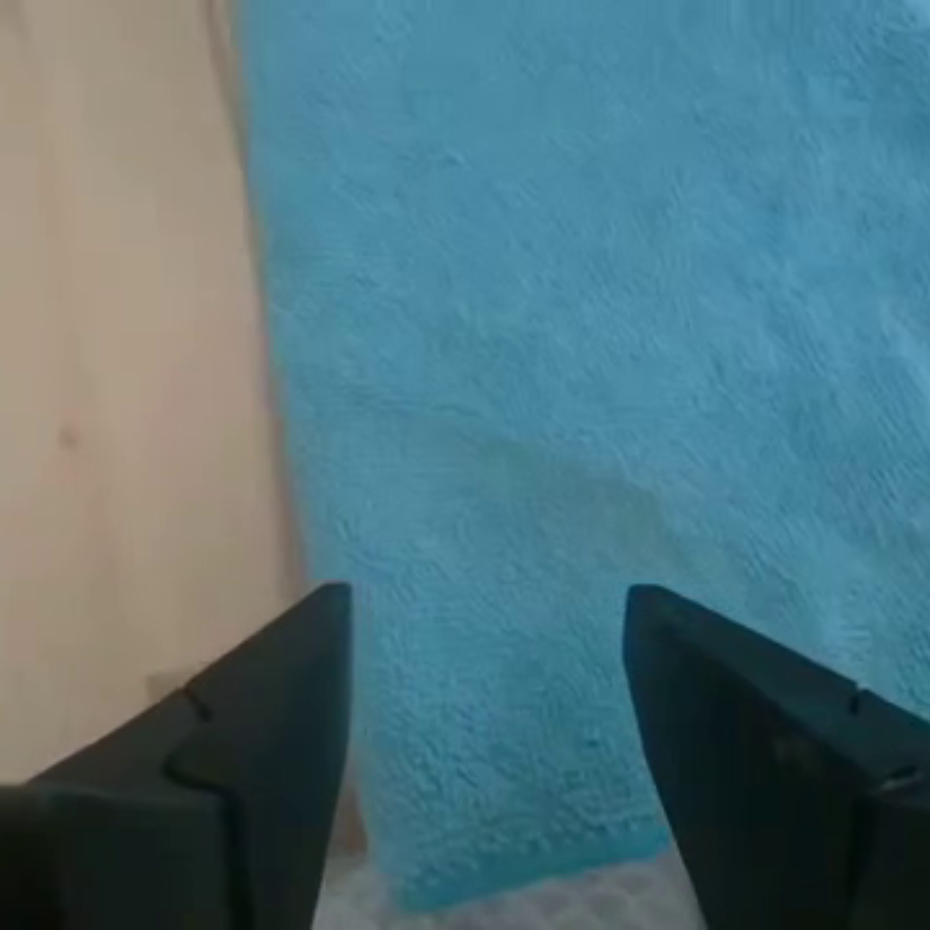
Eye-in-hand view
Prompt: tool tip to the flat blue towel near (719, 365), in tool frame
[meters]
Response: right: 0.052 metres, then up: 0.016 metres, then forward: 0.069 metres

